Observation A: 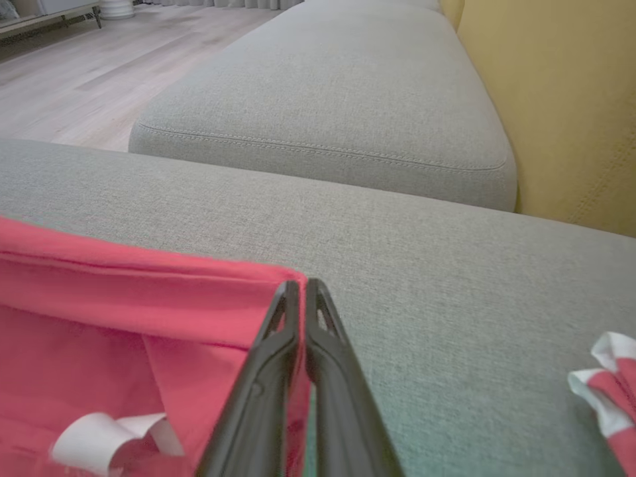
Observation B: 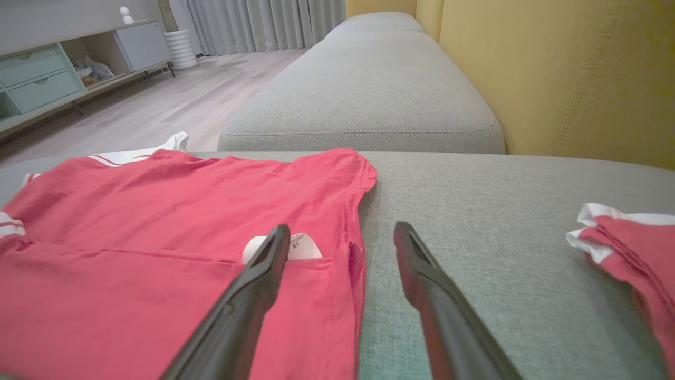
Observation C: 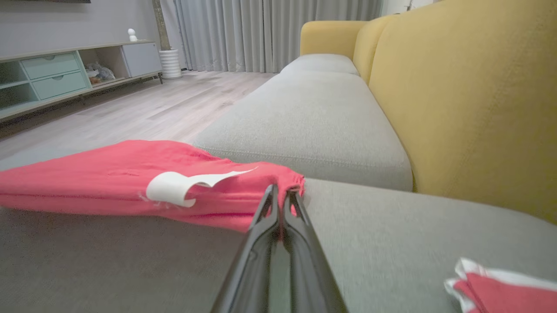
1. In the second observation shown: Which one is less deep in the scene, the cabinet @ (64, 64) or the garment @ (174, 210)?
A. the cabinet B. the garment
B
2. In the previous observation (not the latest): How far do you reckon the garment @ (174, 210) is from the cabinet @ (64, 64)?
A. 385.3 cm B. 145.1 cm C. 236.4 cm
C
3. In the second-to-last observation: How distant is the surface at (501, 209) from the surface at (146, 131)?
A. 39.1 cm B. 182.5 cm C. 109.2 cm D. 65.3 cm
B
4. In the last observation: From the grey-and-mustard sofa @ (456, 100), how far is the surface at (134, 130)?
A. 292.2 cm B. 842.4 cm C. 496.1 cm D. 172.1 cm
D
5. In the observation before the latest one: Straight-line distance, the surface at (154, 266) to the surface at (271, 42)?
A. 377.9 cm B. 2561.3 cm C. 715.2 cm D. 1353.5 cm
A
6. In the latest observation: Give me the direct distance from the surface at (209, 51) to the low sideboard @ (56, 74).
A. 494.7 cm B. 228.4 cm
B
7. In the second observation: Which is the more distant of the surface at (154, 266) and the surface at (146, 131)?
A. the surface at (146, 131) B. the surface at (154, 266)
A
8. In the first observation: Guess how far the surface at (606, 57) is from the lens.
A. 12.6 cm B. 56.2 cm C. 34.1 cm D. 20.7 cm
C
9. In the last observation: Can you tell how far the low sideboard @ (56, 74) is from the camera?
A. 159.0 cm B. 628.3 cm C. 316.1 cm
A
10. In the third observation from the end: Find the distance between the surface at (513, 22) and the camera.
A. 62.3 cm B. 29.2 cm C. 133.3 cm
A
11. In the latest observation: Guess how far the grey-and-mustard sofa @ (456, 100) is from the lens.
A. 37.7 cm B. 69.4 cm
A
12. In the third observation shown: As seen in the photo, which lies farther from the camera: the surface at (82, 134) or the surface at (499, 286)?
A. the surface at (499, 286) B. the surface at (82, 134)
B
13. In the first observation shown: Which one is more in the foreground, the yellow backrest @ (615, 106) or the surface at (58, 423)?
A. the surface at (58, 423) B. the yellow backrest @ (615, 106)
A
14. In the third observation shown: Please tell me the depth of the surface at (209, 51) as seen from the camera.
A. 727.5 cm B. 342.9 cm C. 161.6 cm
B
